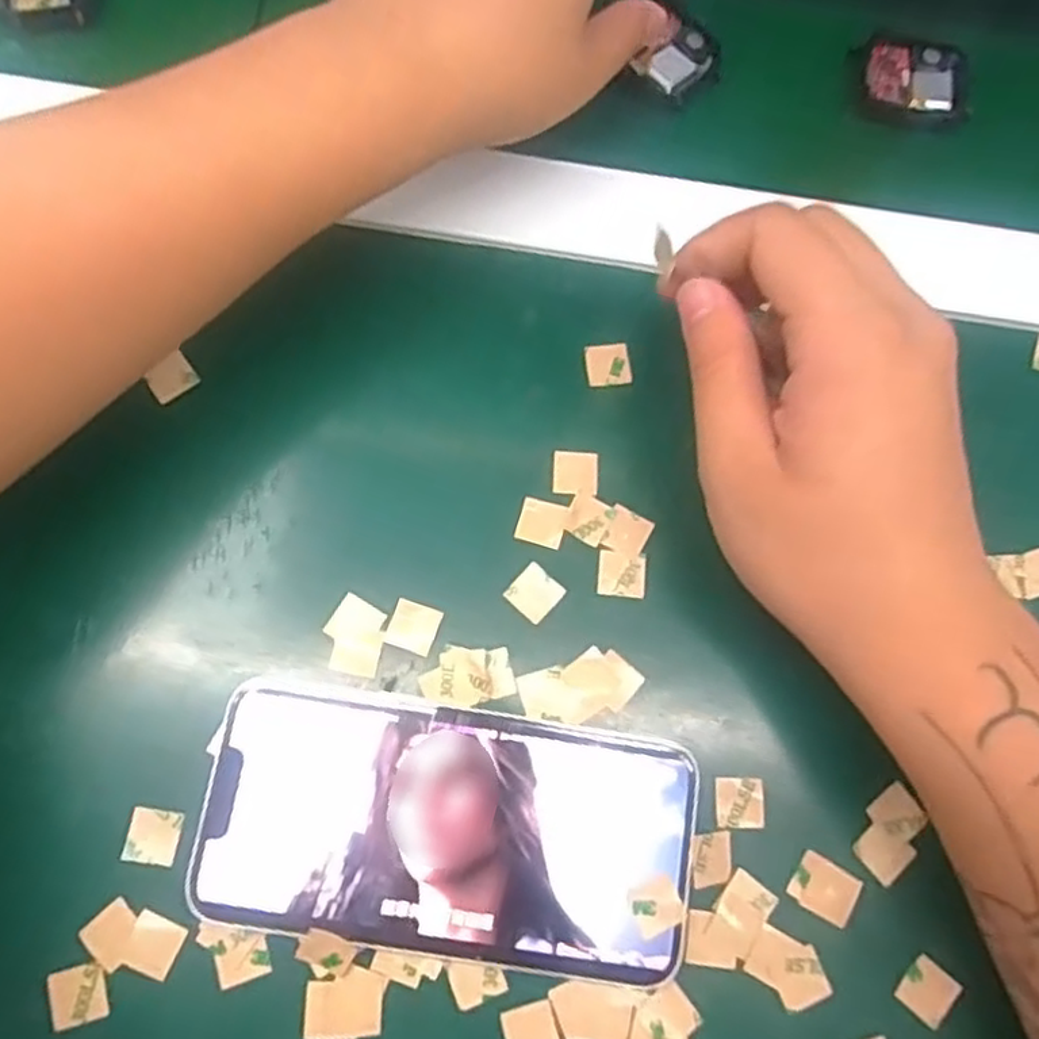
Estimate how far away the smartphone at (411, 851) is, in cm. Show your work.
Opposite edges: (204, 797), (689, 871)
True span across the view ≈ 14.8 cm
Span in pixels = √((689 − 204)² + (871 − 797)²) = 491 px
Focal length ≈ 850 px
Distance from the camera = focal length × true span / span in pixels = 850 × 14.8 / 491 = 25.6 cm
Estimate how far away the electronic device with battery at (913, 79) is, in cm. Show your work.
Opposite edges: (861, 79), (964, 79)
True span across the view ≈ 4.1 cm
Span in pixels = 964 − 861 = 103 px
Distance from the camera = focal length × true span / span in pixels = 850 × 4.1 / 103 = 33.8 cm
